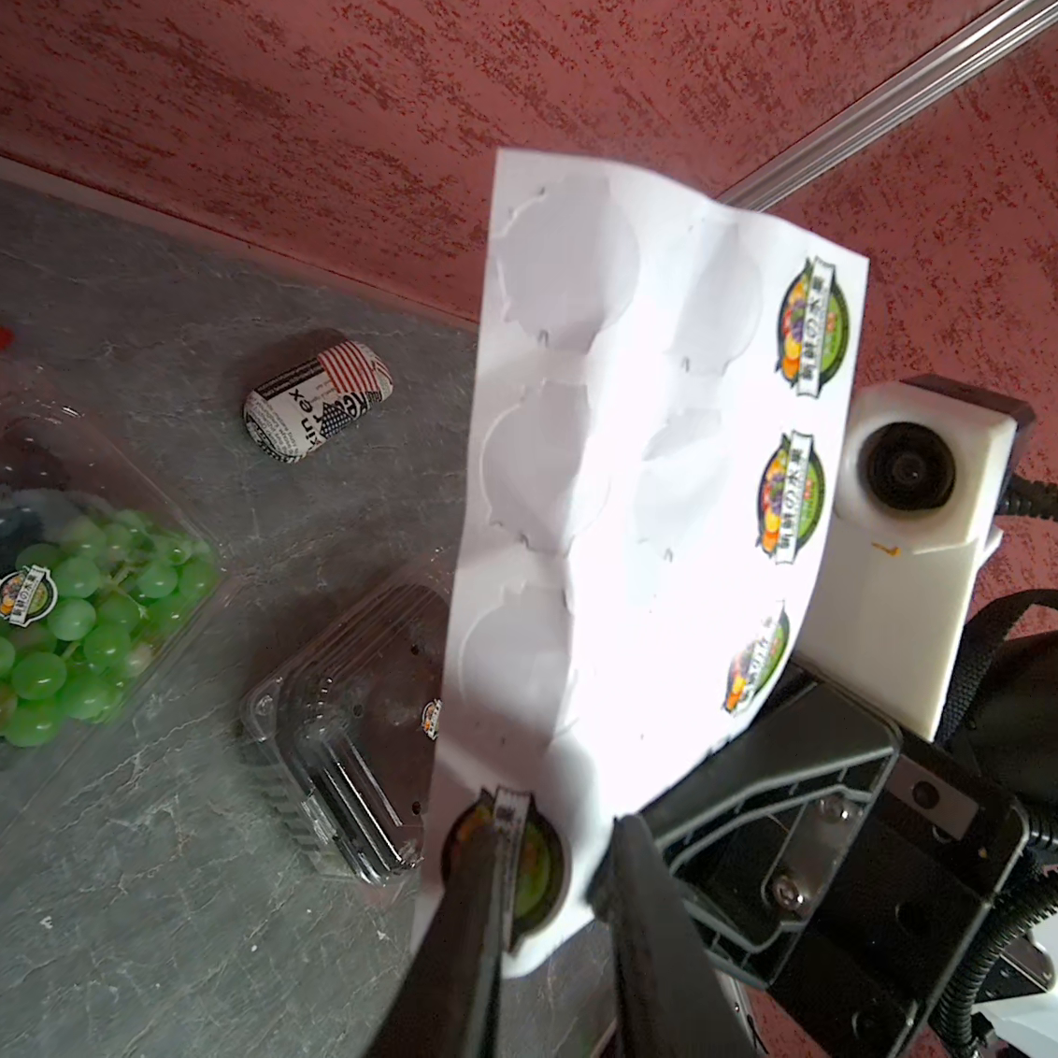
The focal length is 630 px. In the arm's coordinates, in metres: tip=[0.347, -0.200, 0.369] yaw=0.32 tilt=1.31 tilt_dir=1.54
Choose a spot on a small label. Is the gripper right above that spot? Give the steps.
Small label: at (27, 588)
Spot straight below the gripper: (560, 848)
Gap right in the image ≈ -0.037 m
Gap up in the image ≈ 0.121 m
Image right, in the arm's axes = (cos(yaw), sin(yaw)) = (cos(0.32), sin(0.32)) = (0.949, 0.315)
Image up, in the arm's axes = (-sin(yaw), cos(yaw)) = (-0.315, 0.949)
Move = gap right × image right + gap up × image up = -0.037 × (0.949, 0.315) + 0.121 × (-0.315, 0.949) = (-0.073, 0.103) m
Goal = tip + move = (0.347, -0.200) + (-0.073, 0.103) = (0.274, -0.097) m
Distance to move = √((-0.073)² + 0.103²) = 0.126 m
Lined up (within 0.02 m)? 0.126 ≥ 0.02, so no
